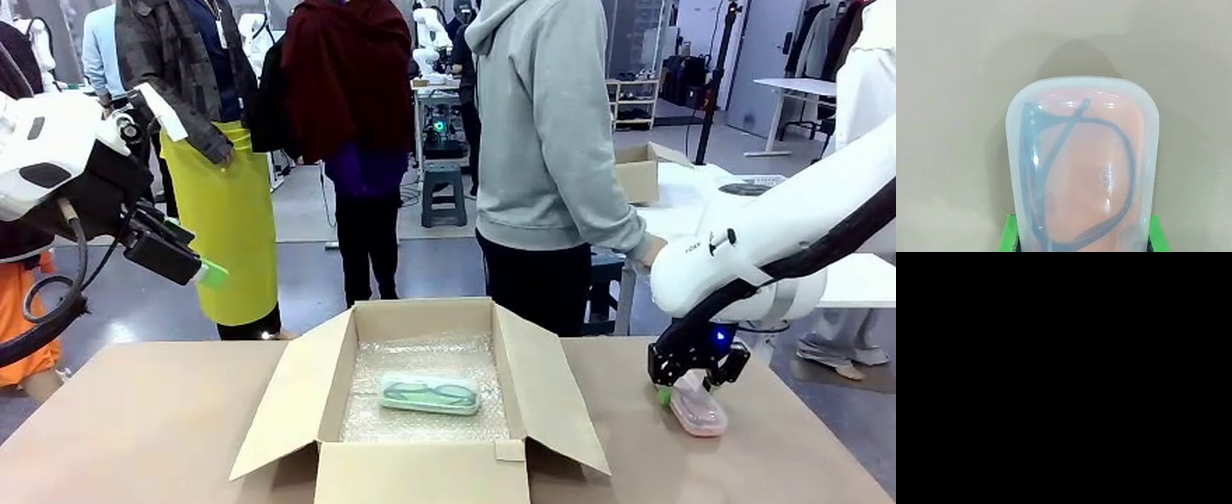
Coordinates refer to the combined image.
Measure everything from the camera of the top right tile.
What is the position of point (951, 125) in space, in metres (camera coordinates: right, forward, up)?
(-0.057, 0.152, 0.001)

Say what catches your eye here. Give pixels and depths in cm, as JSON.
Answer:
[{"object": "pinkish case", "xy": [1083, 159], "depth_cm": 12.3}]

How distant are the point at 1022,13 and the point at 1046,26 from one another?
0.013 meters

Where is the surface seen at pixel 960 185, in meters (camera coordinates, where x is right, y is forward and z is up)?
(-0.056, 0.159, -0.031)

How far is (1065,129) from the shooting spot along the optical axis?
4.82 inches

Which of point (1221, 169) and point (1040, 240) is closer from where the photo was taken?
point (1040, 240)

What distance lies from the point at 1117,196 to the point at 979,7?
108 mm

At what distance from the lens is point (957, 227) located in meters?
0.166

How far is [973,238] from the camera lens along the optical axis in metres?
0.167

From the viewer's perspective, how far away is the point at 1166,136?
0.148m

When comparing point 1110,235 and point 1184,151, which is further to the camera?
point 1184,151

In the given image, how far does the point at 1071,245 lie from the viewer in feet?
0.422

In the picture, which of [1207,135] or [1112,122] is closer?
[1112,122]

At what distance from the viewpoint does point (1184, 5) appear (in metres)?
0.133

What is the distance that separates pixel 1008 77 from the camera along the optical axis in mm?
146

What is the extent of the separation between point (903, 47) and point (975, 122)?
57 millimetres

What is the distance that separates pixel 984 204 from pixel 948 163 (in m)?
0.029

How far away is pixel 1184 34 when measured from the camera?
0.136 metres
